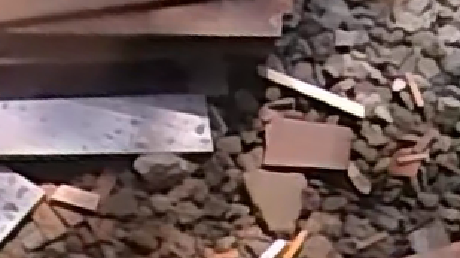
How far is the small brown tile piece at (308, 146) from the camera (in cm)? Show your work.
Edges: (264, 140), (351, 152)
True size ≈ 8.2 cm
Size in pixels = √((351 - 264)² + (152 - 140)²) = 88 px
Focal length ≈ 900 px
Depth = focal length · true size / size in pixels = 900 · 8.2 / 88 = 83.9 cm
